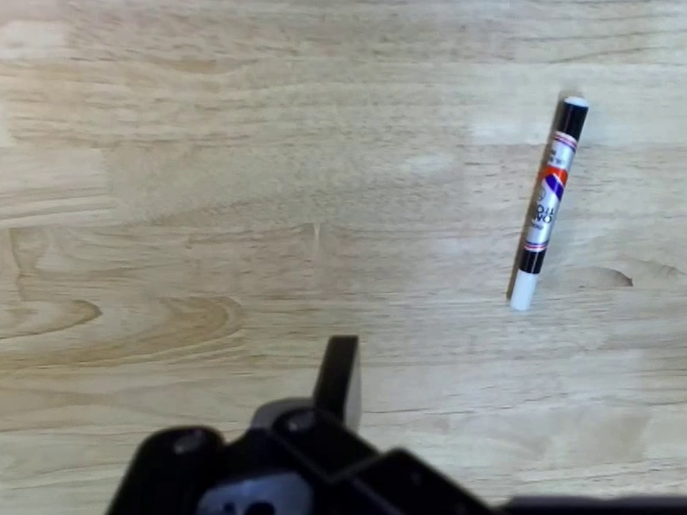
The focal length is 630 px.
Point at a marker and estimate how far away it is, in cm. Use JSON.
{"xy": [549, 199], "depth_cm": 41.5}
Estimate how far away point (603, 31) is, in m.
0.394
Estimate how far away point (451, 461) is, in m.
0.505
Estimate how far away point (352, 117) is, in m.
0.400
